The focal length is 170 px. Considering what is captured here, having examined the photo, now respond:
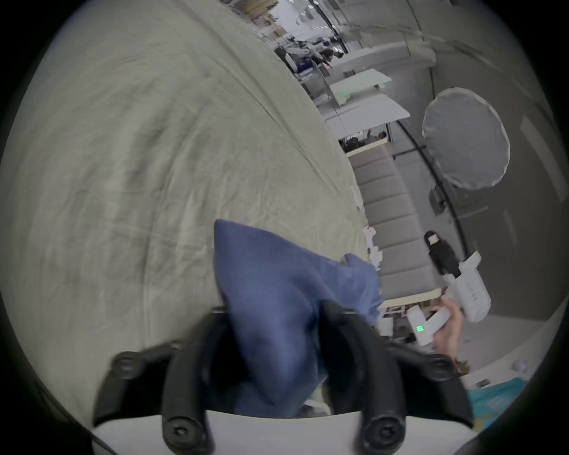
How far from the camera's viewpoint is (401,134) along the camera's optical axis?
258.32 inches

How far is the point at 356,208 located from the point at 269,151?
67.0 cm

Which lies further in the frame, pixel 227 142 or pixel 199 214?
pixel 227 142

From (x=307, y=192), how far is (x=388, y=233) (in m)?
0.900

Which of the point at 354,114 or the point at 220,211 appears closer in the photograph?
the point at 220,211

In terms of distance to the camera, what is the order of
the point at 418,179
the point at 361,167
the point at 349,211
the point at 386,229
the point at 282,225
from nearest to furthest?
the point at 282,225
the point at 349,211
the point at 386,229
the point at 361,167
the point at 418,179

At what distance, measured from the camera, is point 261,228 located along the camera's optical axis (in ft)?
0.470

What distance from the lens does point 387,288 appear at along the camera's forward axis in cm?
83.1

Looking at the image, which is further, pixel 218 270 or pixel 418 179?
pixel 418 179

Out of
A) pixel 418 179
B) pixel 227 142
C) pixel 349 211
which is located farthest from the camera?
pixel 418 179

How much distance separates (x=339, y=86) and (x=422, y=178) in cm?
503.9

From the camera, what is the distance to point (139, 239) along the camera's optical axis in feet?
0.198

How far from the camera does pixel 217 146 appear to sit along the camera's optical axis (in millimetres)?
119

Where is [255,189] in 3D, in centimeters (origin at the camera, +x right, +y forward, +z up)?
(-2.7, 14.9, 3.5)

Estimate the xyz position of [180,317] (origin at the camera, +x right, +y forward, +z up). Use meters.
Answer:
(-0.054, 0.068, -0.046)

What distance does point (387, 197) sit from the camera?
0.974 meters

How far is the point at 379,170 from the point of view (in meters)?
1.051

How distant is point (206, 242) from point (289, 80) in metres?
0.682

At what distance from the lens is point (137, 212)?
61 millimetres

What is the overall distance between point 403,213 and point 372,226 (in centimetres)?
22.2

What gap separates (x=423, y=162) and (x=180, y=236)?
27.863ft

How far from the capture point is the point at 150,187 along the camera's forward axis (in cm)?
7.0

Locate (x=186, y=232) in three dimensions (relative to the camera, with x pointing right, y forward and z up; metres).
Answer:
(-0.056, 0.086, -0.002)
